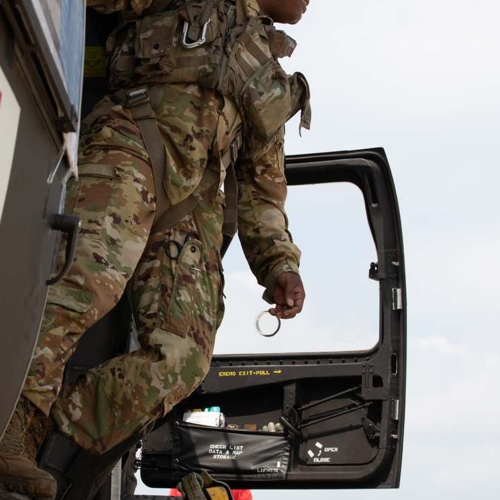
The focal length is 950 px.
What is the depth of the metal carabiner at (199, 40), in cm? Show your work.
Edge pixels: (187, 21), (187, 48)
Physical size ≈ 8.3 cm
Apparent size = 48 - 21 = 27 px
Distance from the camera = focal length × physical size / apparent size = 950 × 8.3 / 27 = 292.0 cm
